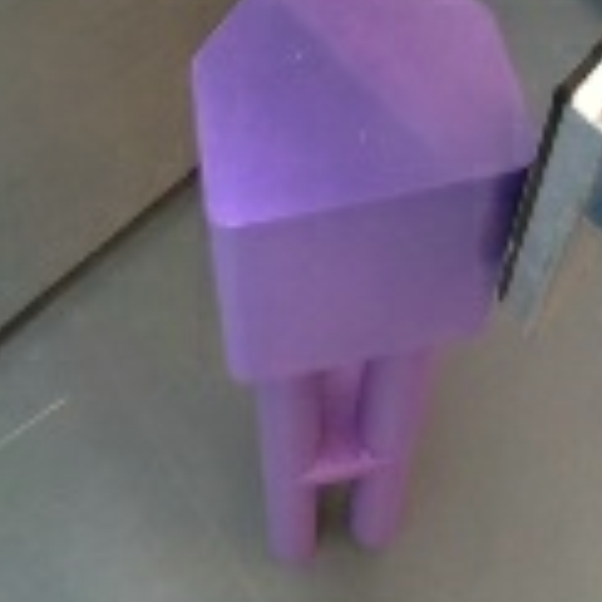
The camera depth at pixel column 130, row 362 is 275 millimetres.
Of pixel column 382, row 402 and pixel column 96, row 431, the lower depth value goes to pixel column 382, row 402.
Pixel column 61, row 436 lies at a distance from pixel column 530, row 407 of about 161 millimetres.
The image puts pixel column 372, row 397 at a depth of 187 millimetres.
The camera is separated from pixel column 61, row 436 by 264 millimetres.
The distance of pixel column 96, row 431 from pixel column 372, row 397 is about 118 millimetres.
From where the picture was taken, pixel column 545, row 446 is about 263 millimetres away.
